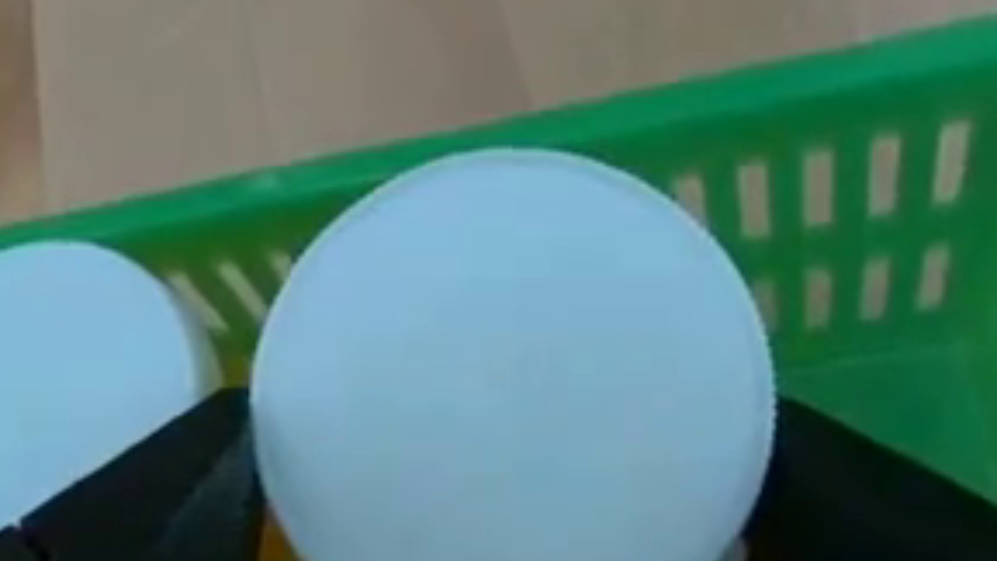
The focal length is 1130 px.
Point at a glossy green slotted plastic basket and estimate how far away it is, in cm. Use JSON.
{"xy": [988, 195], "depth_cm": 12.9}
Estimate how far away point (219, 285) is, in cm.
14.4
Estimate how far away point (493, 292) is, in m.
0.100
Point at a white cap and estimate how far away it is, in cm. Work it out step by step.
Position in the image: (510, 358)
Edge pixels: (254, 410), (773, 410)
Span in the image = 773 - 254 = 519 px
Actual span ~ 4.4 cm
Distance from the camera = focal length * actual span / span in the image = 1130 * 4.4 / 519 = 9.6 cm
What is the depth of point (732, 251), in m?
0.138
